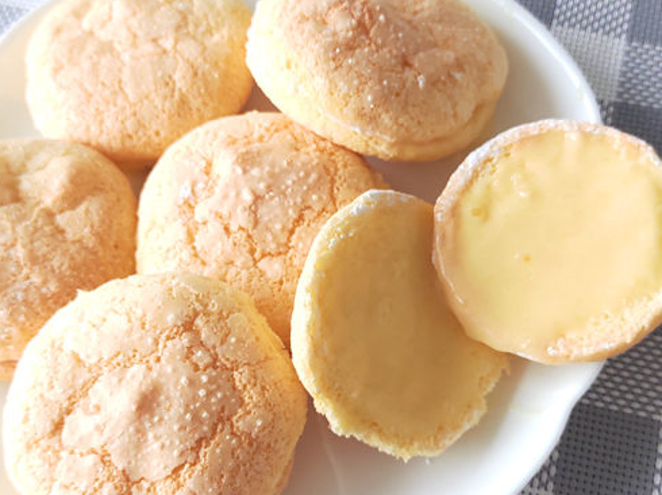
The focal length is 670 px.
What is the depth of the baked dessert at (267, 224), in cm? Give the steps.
Endpoints: (138, 270), (382, 185)
True size ≈ 7.8 cm
Apparent size = √((382 − 138)² + (270 − 185)²) = 258 px
Distance = focal length × true size ÷ apparent size = 670 × 7.8 ÷ 258 = 20.3 cm
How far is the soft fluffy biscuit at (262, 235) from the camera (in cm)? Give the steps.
Endpoints: (138, 271), (380, 180)
True size ≈ 7.8 cm
Apparent size = √((380 − 138)² + (271 − 180)²) = 259 px
Distance = focal length × true size ÷ apparent size = 670 × 7.8 ÷ 259 = 20.2 cm
